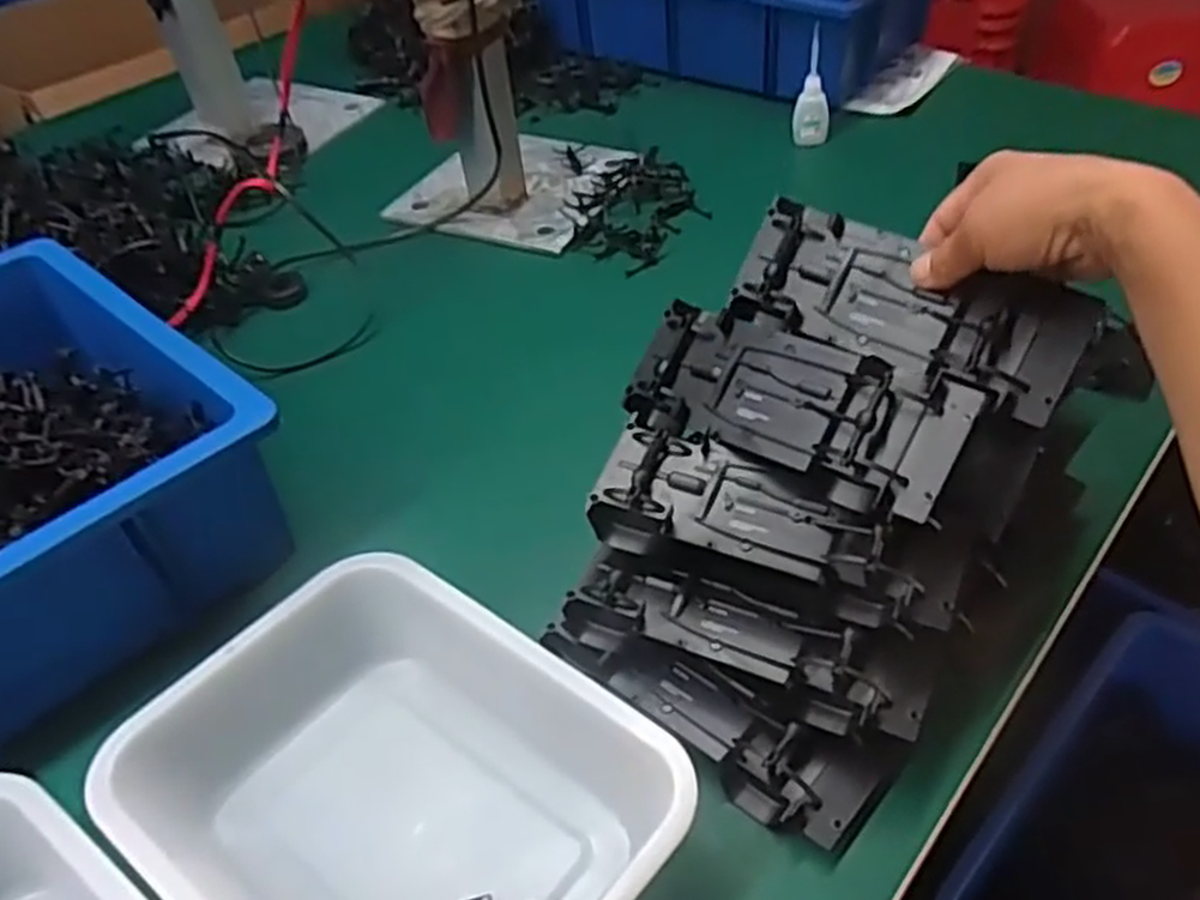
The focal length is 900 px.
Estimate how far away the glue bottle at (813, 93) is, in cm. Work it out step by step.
Opposite edges: (815, 23), (815, 147)
Physical size ~ 12.8 cm
Apparent size = 147 - 23 = 124 px
Depth = focal length * physical size / apparent size = 900 * 12.8 / 124 = 92.9 cm
